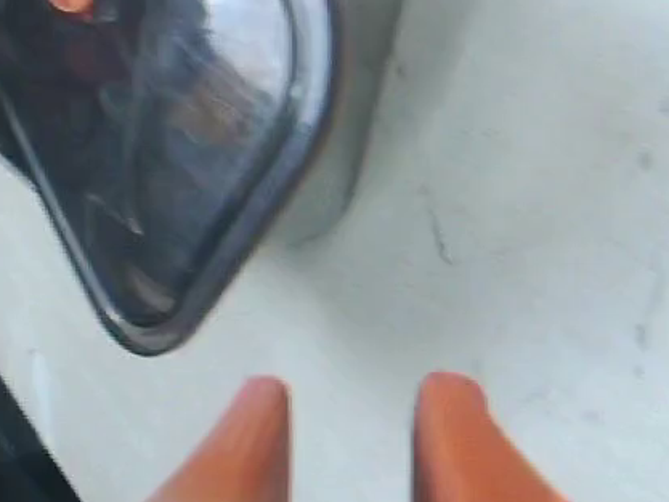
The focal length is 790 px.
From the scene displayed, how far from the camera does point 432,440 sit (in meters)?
0.11

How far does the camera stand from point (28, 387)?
0.53 metres

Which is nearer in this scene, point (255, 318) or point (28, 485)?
point (255, 318)

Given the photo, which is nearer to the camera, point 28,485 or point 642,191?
point 642,191

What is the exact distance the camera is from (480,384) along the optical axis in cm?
25.4

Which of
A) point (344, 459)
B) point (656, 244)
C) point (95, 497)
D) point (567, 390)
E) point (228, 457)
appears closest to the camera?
point (228, 457)

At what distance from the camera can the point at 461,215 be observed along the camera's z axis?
0.25m

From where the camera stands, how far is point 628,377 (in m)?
0.22

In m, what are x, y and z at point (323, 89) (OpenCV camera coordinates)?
(-0.003, -0.039, 0.189)

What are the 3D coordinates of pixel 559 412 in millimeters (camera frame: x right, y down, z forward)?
(66, 48, 234)

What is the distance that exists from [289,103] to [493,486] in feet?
0.42

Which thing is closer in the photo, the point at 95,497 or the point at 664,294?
the point at 664,294

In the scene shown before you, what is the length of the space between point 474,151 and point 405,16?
2.02 inches

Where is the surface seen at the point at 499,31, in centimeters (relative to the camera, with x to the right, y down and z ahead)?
(4.9, -6.5, 23.1)

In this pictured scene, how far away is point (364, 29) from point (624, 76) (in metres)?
0.09

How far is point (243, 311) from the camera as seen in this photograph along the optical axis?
34.5 cm

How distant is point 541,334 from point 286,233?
0.11 metres

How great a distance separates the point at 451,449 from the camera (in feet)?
0.32

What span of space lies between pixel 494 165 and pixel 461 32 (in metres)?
0.04

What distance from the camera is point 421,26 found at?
0.25 meters

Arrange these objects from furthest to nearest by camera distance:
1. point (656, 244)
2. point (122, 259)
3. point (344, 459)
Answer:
point (344, 459)
point (122, 259)
point (656, 244)

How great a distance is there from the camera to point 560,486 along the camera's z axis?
237 mm

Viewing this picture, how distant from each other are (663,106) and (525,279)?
0.07 metres
